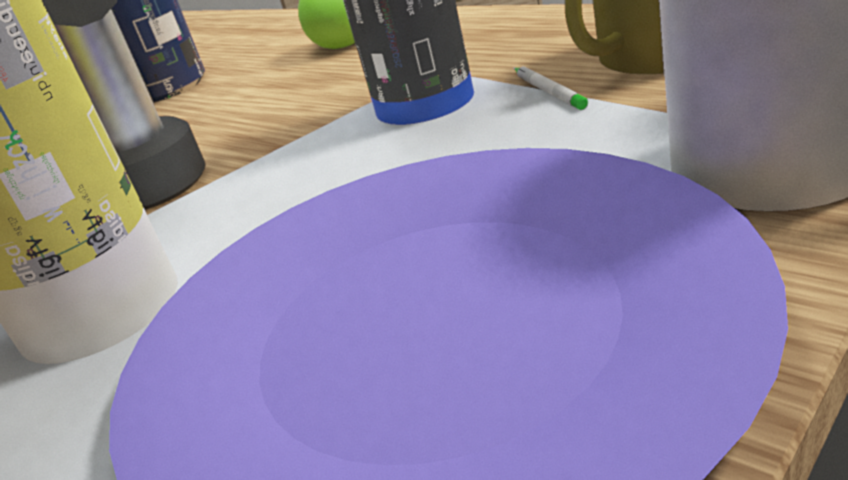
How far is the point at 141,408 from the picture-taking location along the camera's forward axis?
10.22 inches

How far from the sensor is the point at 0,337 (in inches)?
13.88

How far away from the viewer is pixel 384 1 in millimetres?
418

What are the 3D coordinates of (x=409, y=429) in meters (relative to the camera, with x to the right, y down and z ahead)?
(-0.005, 0.060, 0.234)

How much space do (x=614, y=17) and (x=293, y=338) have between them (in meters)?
0.279

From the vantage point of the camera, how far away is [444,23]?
43.5 centimetres

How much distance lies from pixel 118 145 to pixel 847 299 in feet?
1.246

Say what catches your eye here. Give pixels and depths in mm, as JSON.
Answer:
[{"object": "plate", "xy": [465, 332], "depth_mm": 269}]

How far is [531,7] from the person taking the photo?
618 mm

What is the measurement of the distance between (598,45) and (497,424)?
0.908 feet

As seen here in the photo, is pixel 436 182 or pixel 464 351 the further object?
pixel 436 182

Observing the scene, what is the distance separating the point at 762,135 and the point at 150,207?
337 millimetres

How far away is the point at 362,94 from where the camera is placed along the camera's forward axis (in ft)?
1.747

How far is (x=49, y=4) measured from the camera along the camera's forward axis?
0.383 metres

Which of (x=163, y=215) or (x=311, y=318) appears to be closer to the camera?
(x=311, y=318)

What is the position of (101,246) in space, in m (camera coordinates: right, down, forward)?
(-0.134, 0.003, 0.309)

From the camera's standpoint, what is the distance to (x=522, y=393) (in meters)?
0.236
